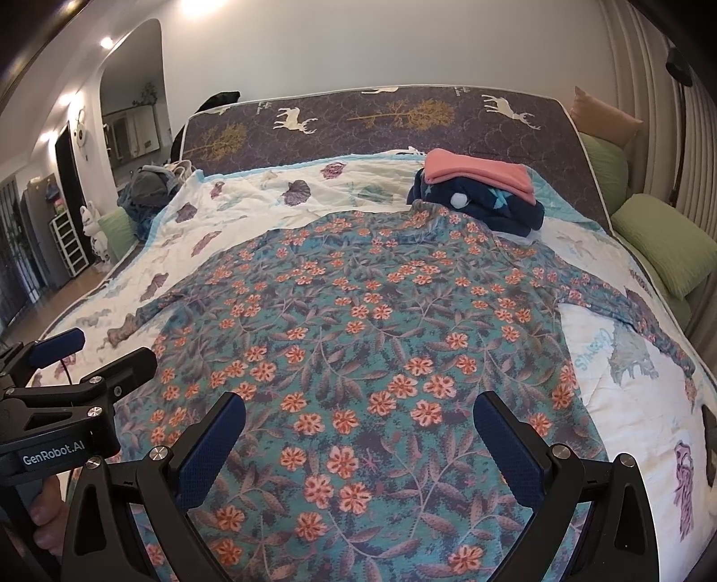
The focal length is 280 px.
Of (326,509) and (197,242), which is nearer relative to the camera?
(326,509)

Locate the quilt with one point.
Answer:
(628, 403)

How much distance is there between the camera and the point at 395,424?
167 mm

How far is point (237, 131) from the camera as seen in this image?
1.04 metres

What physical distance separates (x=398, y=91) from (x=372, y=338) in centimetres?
122.1

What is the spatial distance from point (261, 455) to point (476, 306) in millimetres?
220

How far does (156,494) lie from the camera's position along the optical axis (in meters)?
0.04

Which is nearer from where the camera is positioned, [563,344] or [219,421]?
[219,421]

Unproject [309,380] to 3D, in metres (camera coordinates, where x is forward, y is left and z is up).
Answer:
(0.202, 0.038, -0.050)

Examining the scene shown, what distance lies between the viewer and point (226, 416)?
0.293ft

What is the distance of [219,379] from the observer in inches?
8.07

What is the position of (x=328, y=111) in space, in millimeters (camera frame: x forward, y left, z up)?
(968, 140, 886)

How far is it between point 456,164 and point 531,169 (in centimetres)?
61.3

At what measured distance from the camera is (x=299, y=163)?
0.96 m

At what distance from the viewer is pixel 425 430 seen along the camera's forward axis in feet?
0.53

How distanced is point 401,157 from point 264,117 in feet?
2.55

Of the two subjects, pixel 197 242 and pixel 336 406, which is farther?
pixel 197 242

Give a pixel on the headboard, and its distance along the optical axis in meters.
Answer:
(381,117), 0.910 meters

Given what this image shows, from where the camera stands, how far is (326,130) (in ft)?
3.13
